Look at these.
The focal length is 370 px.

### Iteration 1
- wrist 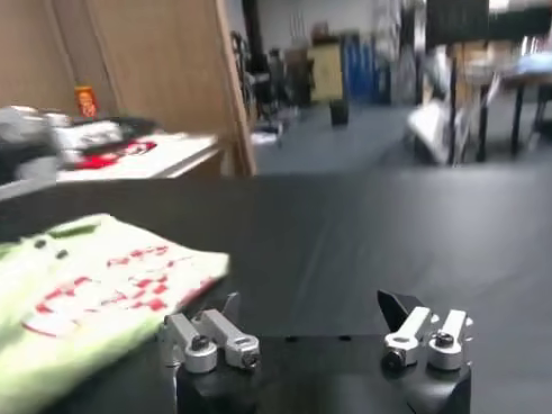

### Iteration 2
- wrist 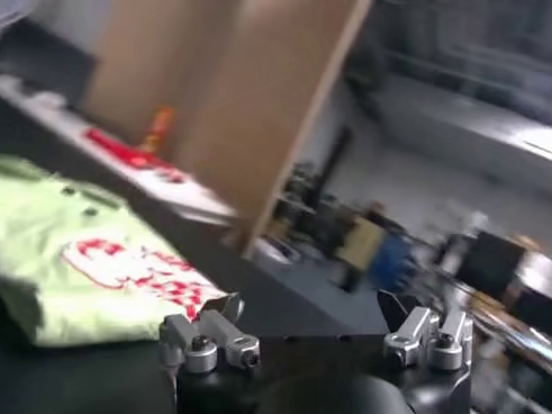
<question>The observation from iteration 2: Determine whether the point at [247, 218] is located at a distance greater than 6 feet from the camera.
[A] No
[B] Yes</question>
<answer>A</answer>
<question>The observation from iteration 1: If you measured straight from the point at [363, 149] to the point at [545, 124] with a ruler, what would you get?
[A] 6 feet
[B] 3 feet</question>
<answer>A</answer>
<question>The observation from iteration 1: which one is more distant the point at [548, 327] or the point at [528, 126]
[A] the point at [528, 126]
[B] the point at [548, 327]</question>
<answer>A</answer>
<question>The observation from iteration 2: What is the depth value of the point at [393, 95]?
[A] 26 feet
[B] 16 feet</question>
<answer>B</answer>
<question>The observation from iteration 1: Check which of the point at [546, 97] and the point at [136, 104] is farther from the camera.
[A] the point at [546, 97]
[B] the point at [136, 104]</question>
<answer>A</answer>
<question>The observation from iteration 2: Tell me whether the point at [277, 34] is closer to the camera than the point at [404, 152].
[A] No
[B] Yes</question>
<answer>B</answer>
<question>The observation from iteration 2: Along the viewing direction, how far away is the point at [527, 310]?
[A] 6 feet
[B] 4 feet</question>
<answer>A</answer>
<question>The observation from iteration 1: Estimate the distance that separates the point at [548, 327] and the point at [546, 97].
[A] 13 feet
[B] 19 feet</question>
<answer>A</answer>
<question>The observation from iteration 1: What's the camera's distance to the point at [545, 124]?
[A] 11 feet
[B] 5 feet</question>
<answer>A</answer>
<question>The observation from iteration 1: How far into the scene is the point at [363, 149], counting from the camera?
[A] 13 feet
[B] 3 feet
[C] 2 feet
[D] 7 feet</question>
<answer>A</answer>
